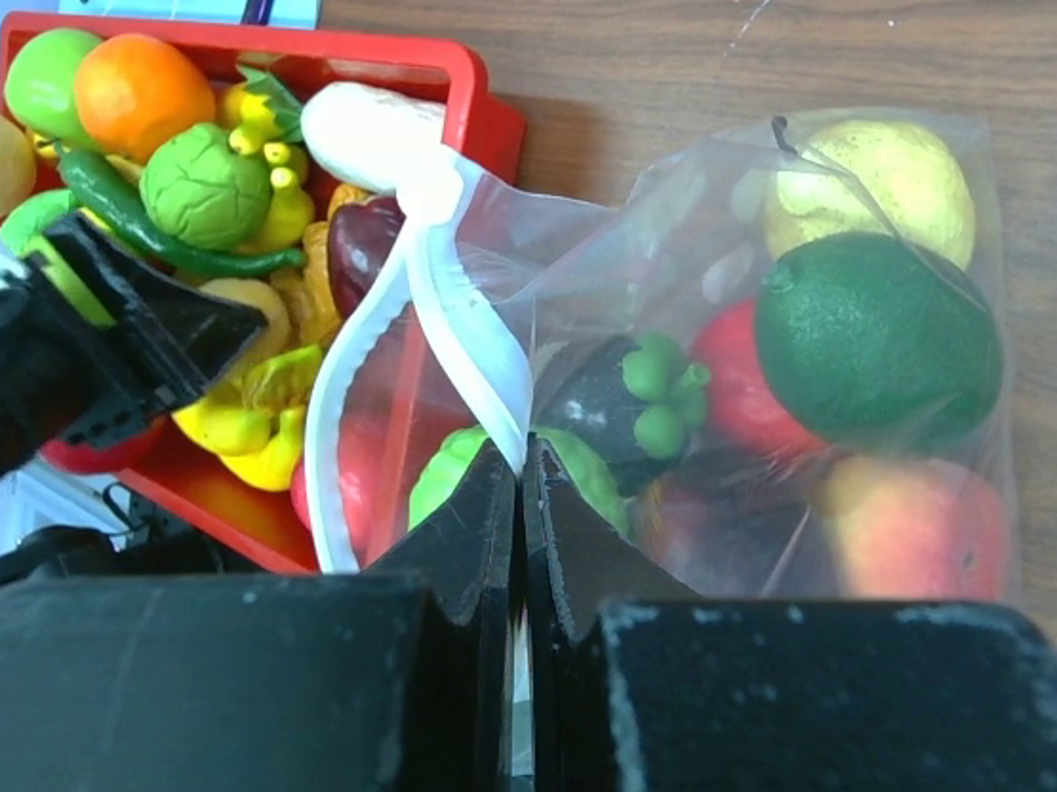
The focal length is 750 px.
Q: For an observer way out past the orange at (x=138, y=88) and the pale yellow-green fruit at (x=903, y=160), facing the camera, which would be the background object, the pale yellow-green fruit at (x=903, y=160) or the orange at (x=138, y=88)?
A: the pale yellow-green fruit
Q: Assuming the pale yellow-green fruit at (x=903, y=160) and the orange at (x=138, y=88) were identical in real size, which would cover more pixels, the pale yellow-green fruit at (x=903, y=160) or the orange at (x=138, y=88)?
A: the pale yellow-green fruit
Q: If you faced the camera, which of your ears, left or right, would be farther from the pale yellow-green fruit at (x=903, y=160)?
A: right
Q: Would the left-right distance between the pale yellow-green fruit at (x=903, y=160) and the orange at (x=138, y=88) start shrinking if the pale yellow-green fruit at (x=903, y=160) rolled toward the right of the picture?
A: no
